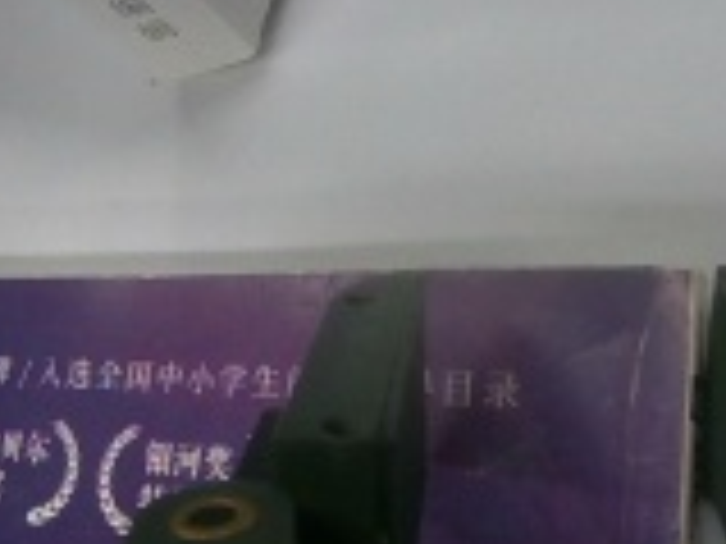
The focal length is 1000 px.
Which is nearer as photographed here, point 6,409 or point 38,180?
point 6,409

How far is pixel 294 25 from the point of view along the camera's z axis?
152 mm

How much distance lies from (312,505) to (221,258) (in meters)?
0.08

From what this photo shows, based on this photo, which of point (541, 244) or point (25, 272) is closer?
point (541, 244)

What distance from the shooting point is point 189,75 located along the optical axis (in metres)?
0.16

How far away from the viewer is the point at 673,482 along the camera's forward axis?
90mm

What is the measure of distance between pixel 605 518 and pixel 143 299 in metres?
0.07

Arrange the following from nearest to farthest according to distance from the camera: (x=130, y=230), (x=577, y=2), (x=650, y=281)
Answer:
(x=650, y=281), (x=577, y=2), (x=130, y=230)

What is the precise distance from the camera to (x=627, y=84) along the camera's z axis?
12.2 cm

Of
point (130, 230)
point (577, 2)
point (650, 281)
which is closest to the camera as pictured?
point (650, 281)

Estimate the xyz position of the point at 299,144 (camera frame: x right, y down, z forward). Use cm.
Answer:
(-0.9, -1.8, 14.6)

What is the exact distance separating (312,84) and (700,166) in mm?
59

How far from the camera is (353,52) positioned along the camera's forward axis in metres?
0.14

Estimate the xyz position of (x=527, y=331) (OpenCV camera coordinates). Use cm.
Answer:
(1.9, 0.7, 11.1)

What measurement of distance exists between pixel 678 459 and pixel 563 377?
0.03 m

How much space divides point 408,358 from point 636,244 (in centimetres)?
4.4

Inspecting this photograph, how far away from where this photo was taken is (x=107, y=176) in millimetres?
164

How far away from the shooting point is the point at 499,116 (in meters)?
0.13

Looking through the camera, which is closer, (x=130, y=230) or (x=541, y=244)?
(x=541, y=244)

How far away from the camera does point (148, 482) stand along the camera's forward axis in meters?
0.13

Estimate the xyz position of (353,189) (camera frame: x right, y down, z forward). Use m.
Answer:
(-0.001, -0.011, 0.138)

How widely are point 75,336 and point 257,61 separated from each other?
0.05 meters

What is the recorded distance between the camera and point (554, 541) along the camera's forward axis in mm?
105
